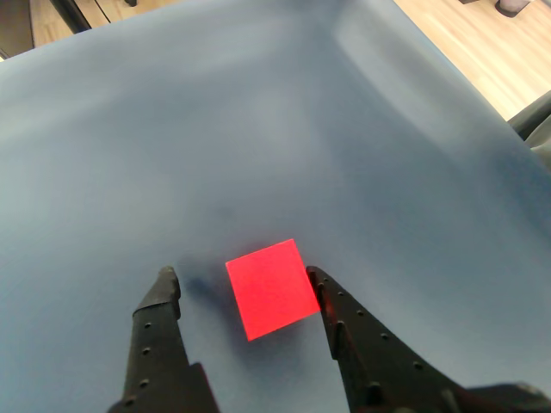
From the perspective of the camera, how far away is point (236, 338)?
12.4 cm

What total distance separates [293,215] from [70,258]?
14.7cm

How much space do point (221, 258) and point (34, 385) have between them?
12.7 centimetres

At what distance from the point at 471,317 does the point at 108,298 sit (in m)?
0.222

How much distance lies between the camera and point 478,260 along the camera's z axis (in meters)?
0.137

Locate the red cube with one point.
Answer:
[271,288]

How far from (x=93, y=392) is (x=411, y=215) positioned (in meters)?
0.220

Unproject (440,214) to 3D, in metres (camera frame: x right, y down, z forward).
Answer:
(0.117, 0.006, 0.144)

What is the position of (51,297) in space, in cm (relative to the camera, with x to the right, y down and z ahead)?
(-13.5, 5.6, 12.9)

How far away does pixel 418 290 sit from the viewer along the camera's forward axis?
13.1cm

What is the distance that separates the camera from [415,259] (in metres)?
0.136

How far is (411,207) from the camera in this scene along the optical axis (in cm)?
14.6

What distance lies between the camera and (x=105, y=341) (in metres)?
0.123

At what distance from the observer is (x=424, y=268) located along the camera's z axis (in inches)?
5.31

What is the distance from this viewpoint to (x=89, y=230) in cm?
14.1

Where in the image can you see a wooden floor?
[482,44]
